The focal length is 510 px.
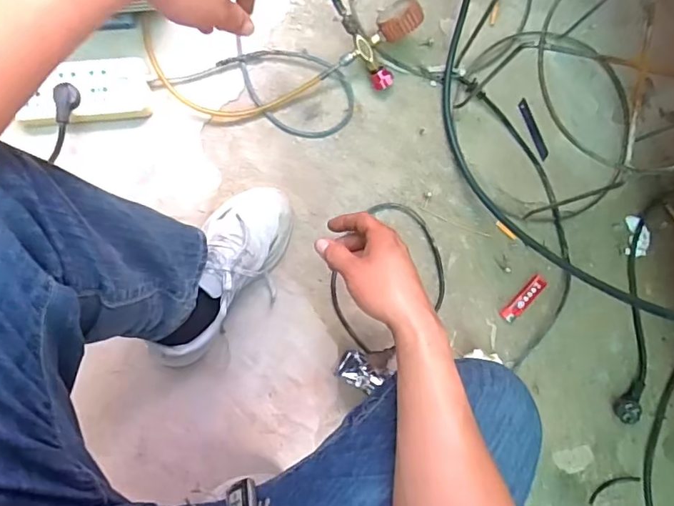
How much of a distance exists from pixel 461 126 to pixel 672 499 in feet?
2.073

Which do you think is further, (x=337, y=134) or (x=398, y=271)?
(x=337, y=134)

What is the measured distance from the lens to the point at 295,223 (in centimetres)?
75.5

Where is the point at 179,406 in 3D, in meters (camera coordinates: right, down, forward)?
(-0.219, 0.213, 0.716)

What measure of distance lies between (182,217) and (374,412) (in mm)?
411

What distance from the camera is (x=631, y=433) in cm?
73.5

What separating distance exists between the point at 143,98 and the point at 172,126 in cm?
5.4

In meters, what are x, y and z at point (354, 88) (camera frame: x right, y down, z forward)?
(0.026, -0.245, 0.760)

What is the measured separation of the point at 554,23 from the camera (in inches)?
29.79

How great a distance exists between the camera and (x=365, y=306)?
0.467 meters

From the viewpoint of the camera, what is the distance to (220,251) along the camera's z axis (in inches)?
26.02

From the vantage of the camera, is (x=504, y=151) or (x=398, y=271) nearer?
(x=398, y=271)

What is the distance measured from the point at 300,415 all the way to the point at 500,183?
453 millimetres

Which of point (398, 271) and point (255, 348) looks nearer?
point (398, 271)

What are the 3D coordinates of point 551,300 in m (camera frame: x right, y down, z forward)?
(0.317, 0.070, 0.745)

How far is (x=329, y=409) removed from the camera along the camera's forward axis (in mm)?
742

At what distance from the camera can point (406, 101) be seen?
0.768 m

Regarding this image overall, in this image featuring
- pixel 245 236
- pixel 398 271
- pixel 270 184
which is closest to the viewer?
pixel 398 271

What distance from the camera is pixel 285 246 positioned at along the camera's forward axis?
741mm

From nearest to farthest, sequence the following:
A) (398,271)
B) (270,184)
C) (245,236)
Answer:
(398,271) < (245,236) < (270,184)

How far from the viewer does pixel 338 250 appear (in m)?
0.501

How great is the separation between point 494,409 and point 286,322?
0.343m

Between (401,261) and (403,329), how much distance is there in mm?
67
